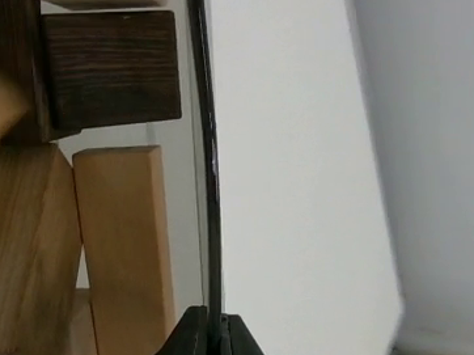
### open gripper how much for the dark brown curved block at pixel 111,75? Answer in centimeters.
3.2 centimeters

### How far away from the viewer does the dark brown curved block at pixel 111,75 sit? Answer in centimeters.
12.8 centimeters

